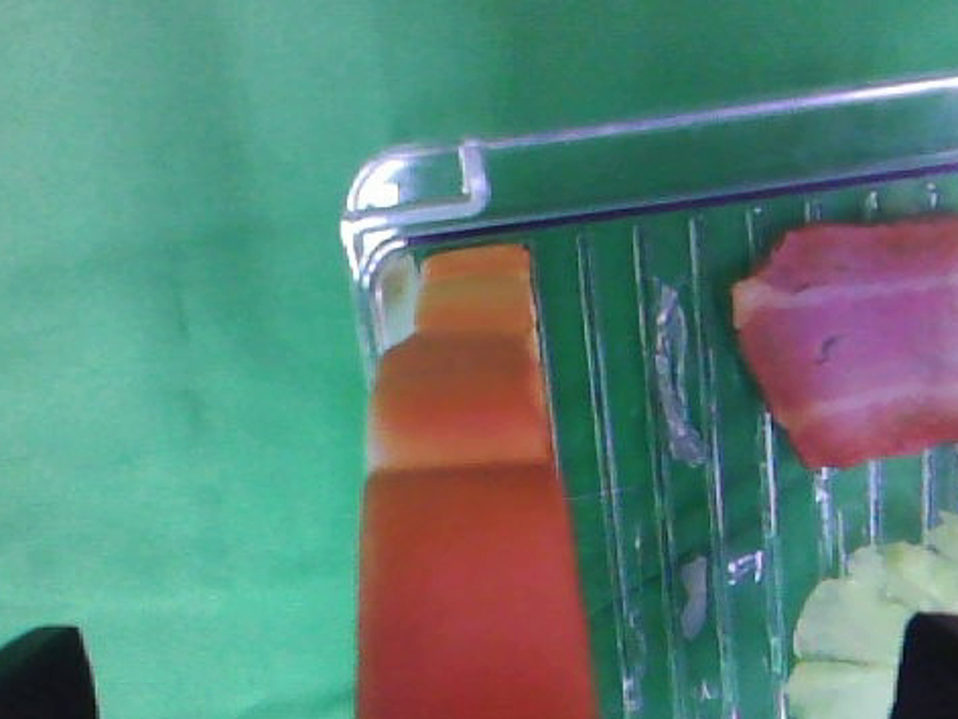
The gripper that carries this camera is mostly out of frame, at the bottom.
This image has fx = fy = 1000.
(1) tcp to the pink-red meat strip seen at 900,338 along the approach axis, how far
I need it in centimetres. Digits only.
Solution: 8.8
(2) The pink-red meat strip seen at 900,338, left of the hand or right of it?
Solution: right
